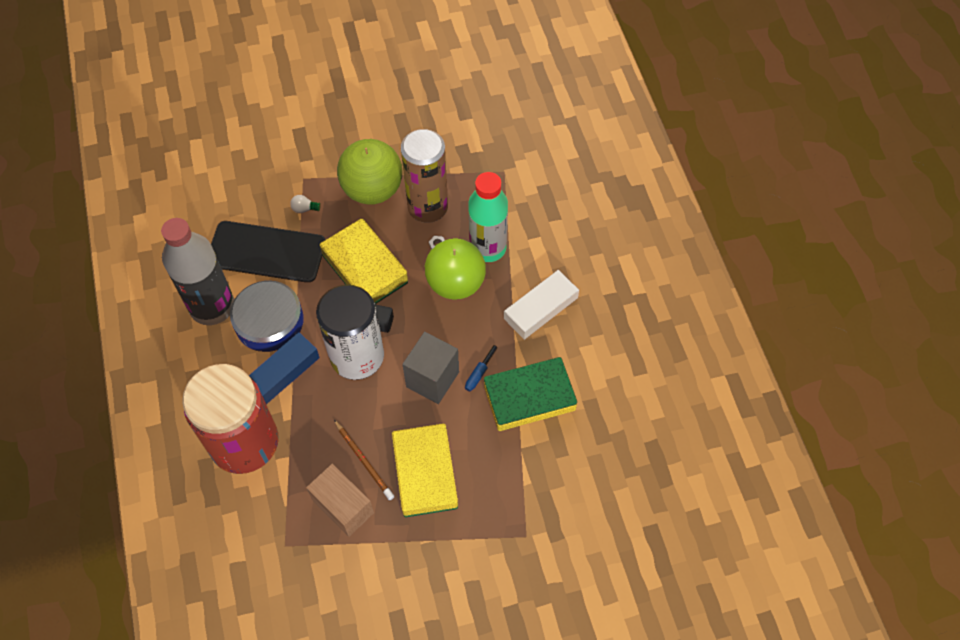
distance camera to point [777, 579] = 1.14 metres.
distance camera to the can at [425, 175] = 1.25 metres.
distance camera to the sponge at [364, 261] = 1.29 metres.
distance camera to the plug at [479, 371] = 1.24 metres.
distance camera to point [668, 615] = 1.12 metres.
